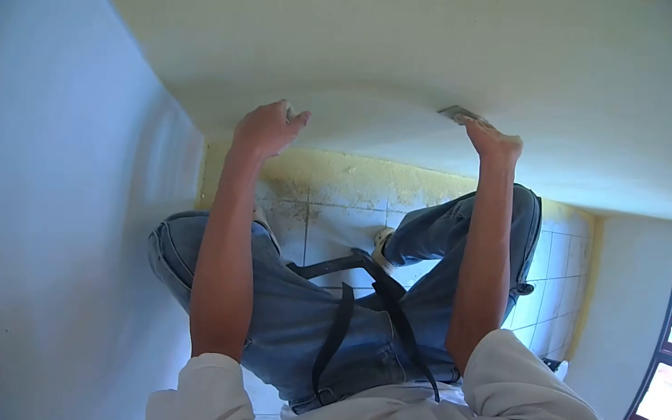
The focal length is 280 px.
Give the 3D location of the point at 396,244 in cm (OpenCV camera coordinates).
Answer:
(17.6, 10.0, 79.5)

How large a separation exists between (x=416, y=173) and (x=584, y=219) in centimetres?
152.2

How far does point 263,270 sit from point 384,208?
70.4cm

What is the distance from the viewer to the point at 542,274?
1.350 meters

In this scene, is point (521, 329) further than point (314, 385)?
Yes

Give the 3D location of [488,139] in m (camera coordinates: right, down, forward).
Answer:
(0.230, -0.111, 0.370)

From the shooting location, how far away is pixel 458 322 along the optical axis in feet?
1.148

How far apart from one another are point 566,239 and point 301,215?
1.757 metres

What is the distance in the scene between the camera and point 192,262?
34.5 centimetres

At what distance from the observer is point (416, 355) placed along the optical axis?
40.4cm

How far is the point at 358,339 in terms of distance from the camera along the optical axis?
407mm

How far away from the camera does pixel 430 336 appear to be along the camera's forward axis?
0.421 m

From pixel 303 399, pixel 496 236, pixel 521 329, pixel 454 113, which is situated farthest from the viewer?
pixel 521 329

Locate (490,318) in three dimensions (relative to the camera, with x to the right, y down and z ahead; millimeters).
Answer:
(221, 151, 332)

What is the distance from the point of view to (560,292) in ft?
4.669

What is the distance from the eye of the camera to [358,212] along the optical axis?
101.8 centimetres

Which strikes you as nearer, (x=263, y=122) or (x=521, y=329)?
(x=263, y=122)

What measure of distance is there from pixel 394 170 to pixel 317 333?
0.782 metres

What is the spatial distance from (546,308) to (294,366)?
1.804 m

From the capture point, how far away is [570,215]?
138.4cm

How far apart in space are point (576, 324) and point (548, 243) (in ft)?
2.992

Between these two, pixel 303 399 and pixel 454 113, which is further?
pixel 454 113

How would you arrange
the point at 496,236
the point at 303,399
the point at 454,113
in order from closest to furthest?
1. the point at 496,236
2. the point at 303,399
3. the point at 454,113
